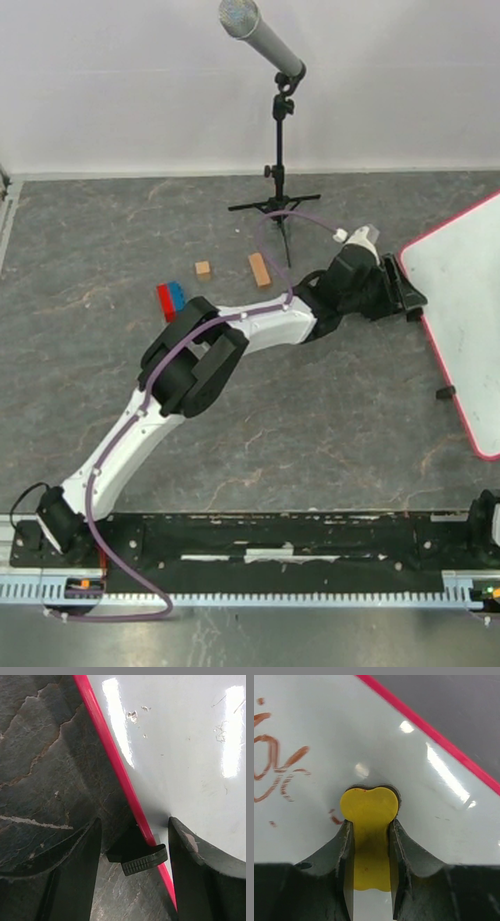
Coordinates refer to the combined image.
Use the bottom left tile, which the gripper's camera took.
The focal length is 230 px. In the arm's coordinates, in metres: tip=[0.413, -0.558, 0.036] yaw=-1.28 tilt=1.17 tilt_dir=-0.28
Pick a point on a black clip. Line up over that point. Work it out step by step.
Black clip: at (140, 858)
Going straight down, the gripper lands at: (132, 823)
Gap right in the image ≈ 0.001 m
Gap up in the image ≈ -0.022 m
Image right, in the arm's axes = (cos(yaw), sin(yaw)) = (cos(-1.28), sin(-1.28)) = (0.287, -0.958)
Image up, in the arm's axes = (-sin(yaw), cos(yaw)) = (0.958, 0.287)
Move = gap right × image right + gap up × image up = 0.001 × (0.287, -0.958) + (-0.022) × (0.958, 0.287) = (-0.021, -0.007) m
Goal = tip + move = (0.413, -0.558) + (-0.021, -0.007) = (0.392, -0.565) m
Length of the move = √((-0.021)² + (-0.007)²) = 0.022 m
Already lined up (within 0.02 m)? 0.022 ≥ 0.02, so no
